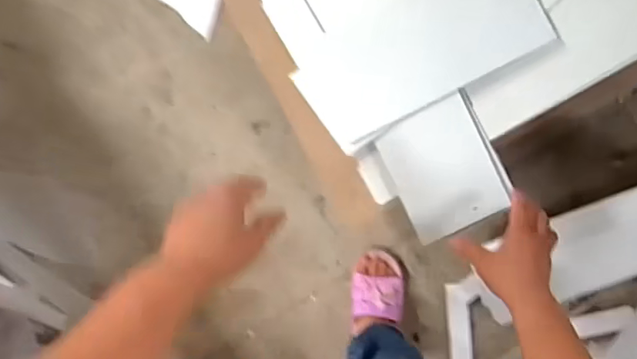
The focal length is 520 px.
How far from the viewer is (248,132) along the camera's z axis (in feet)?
3.618

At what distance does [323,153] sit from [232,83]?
0.785 feet

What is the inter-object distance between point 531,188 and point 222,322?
0.702 metres

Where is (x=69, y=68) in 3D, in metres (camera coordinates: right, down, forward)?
(-0.490, -0.222, 1.162)

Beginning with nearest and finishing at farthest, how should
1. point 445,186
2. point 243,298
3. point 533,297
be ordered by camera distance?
point 533,297 → point 445,186 → point 243,298

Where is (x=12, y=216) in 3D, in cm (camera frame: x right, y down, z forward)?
(-58.2, 7.3, 113.0)

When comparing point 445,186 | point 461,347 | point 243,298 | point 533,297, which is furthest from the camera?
point 243,298

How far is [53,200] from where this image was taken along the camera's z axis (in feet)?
3.730

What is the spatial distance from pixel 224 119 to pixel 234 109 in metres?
0.031

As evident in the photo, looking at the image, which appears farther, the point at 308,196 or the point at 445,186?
the point at 308,196

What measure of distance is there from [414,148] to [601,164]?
0.553 metres

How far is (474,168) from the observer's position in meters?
0.634

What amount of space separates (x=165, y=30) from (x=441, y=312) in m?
0.799

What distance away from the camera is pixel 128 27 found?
3.752 ft

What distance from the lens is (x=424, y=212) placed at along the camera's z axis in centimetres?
64.4

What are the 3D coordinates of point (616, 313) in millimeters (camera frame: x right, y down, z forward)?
(598, 270, 953)

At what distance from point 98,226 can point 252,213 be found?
755mm

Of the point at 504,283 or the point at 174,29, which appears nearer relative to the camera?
the point at 504,283

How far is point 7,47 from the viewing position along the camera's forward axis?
1175 millimetres

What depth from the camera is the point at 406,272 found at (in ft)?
3.375

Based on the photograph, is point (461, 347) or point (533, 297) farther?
point (461, 347)

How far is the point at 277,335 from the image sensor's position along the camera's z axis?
1086 millimetres

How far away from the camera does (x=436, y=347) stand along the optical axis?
1012 millimetres
